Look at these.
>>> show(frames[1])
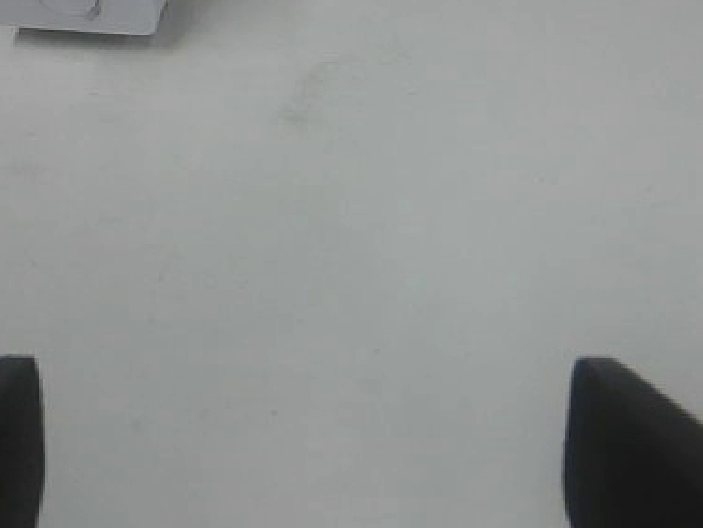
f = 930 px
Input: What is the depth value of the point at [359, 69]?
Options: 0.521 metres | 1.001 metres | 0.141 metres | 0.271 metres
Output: 0.521 metres
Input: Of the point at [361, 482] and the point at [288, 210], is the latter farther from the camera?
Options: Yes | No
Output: Yes
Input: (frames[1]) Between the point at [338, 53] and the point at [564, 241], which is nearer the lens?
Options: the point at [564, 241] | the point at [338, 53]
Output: the point at [564, 241]
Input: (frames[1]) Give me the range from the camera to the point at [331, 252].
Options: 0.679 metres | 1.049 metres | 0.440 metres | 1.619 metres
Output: 0.440 metres
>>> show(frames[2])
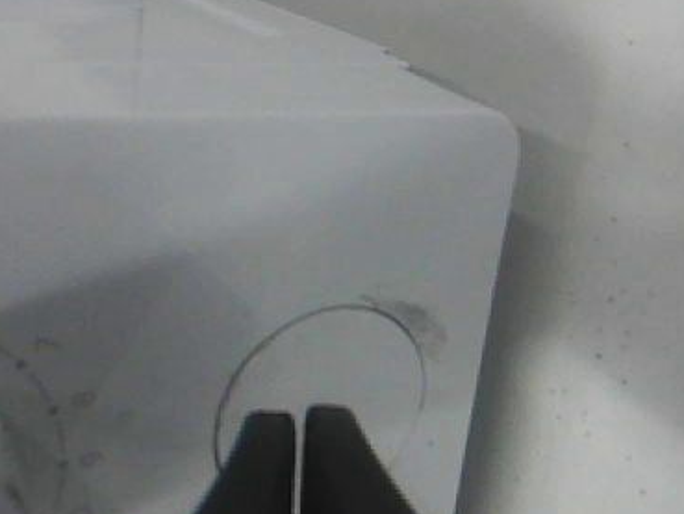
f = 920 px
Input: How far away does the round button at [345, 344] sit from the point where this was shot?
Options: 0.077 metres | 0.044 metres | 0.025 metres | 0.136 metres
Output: 0.136 metres
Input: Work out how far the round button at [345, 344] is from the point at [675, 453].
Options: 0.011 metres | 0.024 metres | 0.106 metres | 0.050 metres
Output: 0.050 metres
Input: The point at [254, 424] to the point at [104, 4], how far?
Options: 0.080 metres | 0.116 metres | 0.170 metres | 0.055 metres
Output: 0.116 metres
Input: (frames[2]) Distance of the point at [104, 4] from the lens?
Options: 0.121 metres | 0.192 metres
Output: 0.192 metres
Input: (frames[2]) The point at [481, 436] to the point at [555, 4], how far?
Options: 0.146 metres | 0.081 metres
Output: 0.081 metres
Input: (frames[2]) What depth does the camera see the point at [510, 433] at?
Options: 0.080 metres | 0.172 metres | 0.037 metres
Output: 0.172 metres
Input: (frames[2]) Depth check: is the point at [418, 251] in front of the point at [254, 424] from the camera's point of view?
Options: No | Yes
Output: No
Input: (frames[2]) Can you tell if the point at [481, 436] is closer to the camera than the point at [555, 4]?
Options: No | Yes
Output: No
